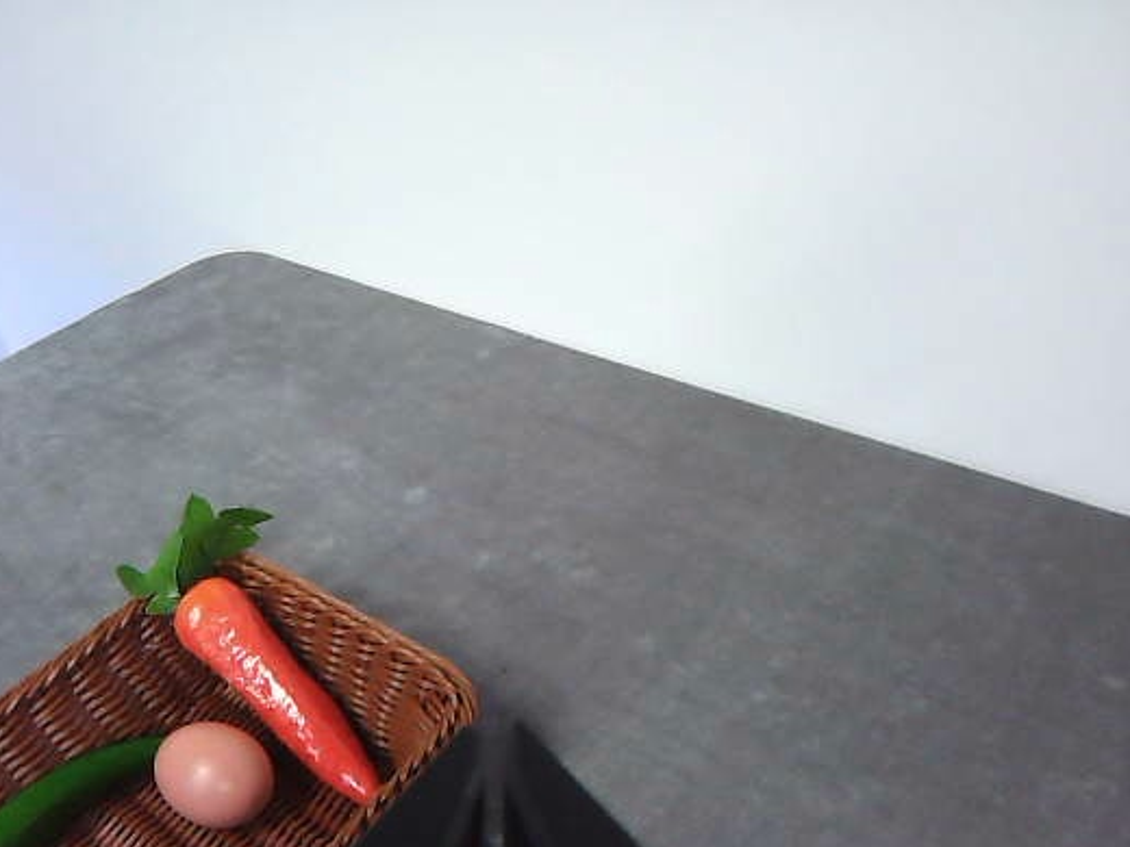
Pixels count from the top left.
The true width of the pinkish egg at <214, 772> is 53 millimeters.
